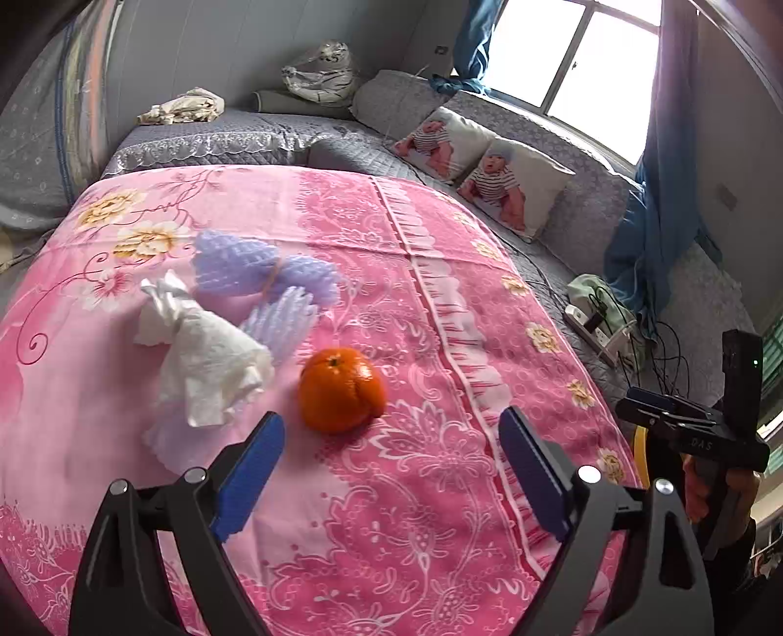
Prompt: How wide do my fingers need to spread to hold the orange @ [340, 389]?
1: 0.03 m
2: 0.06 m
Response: 2: 0.06 m

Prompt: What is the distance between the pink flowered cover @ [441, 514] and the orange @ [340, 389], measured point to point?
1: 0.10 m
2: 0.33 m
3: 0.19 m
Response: 1: 0.10 m

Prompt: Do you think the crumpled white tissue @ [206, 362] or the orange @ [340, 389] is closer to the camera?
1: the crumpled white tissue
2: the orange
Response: 1: the crumpled white tissue

